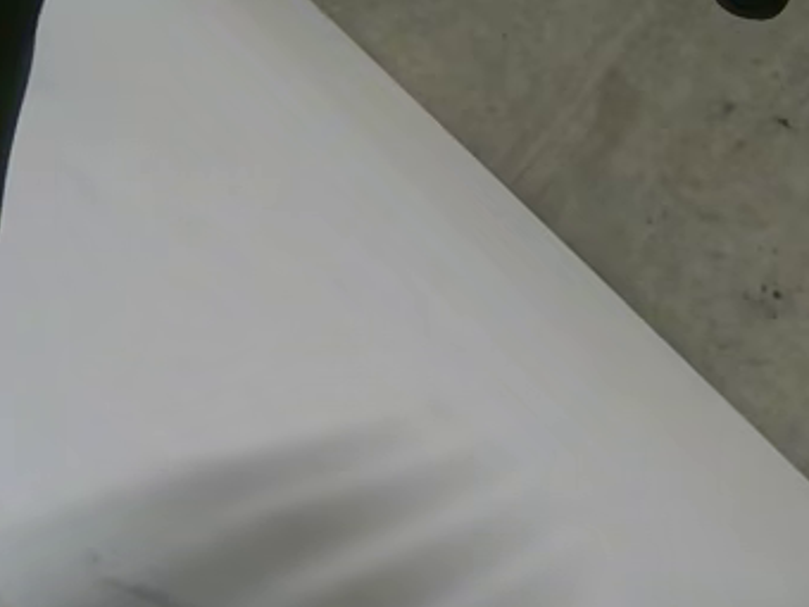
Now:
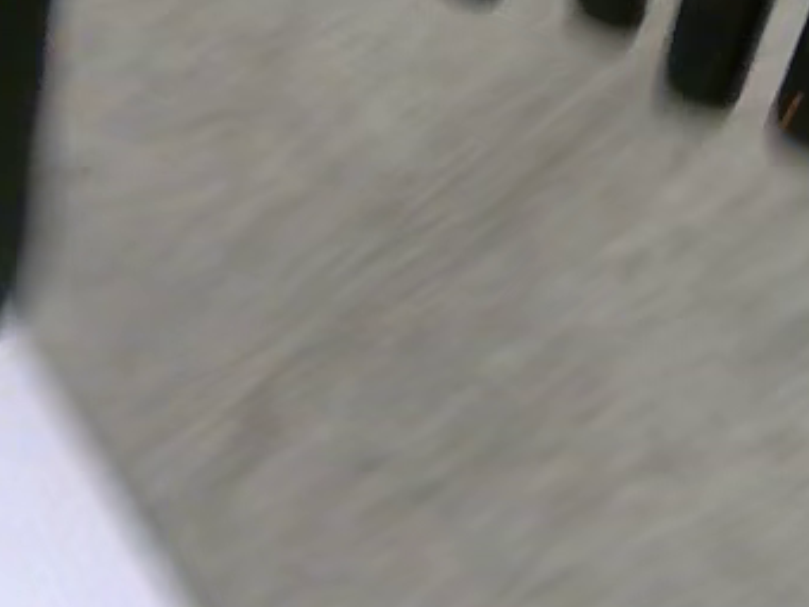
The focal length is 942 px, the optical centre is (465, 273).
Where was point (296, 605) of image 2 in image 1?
[677, 241]
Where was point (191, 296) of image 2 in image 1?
[533, 10]
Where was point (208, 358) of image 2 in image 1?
[559, 58]
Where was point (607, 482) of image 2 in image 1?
out of view
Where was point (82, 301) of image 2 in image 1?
[440, 39]
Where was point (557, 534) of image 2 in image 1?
out of view
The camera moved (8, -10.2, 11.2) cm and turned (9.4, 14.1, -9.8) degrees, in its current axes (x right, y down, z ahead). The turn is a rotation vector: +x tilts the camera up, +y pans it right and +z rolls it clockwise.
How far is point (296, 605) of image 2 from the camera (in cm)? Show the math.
Same point in image 1: (677, 241)
Lens distortion: small
With the camera's turn undone = (677, 241) rotated by (-9.4, -14.1, 9.8) degrees = (432, 412)
Disparity in y = 412 - 605 = -193 px
Pixels from centre = 412 - 273 = 139 px
Depth = (focal length * move down - pixels from centre * move ahead) / disparity = (942 * (-10.2) - 139 * 11.2) / (-193) = (-9608.4 - 1556.8) / (-193) = -11165.2 / (-193) = 57.9 cm
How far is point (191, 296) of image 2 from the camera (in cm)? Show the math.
Same point in image 1: (533, 10)
Lens distortion: small
With the camera's turn undone = (533, 10) rotated by (-9.4, -14.1, 9.8) degrees = (332, 165)
Disparity in x = 332 - 191 = 141 px
Pixels from centre = 332 - 465 = -133 px
Depth = (focal length * move right - pixels from centre * move ahead) / disparity = (942 * 8 - (-133) * 11.2) / 141 = (7536 - (-1489.6)) / 141 = 9025.6 / 141 = 64.0 cm
